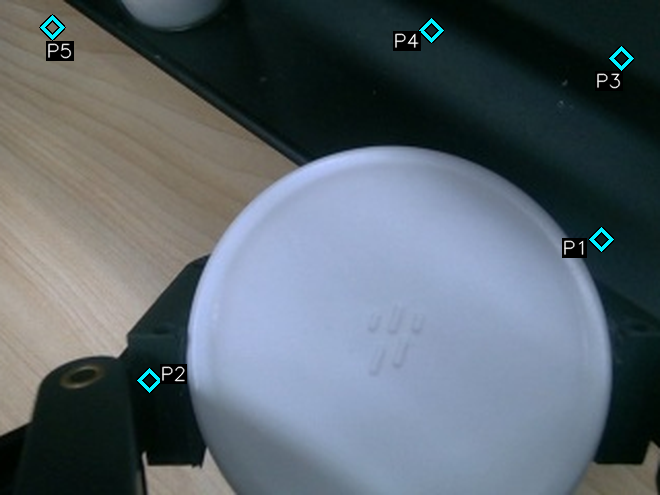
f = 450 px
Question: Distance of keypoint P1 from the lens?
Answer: approx. 18.2 cm

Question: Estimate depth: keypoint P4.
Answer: approx. 21.1 cm

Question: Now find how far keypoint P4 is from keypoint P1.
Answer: approx. 12.2 cm

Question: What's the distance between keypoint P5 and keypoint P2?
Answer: approx. 24.6 cm

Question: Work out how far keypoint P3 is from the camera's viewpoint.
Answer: approx. 20.4 cm

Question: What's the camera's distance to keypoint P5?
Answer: approx. 23.7 cm

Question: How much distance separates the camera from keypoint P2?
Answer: approx. 7.2 cm

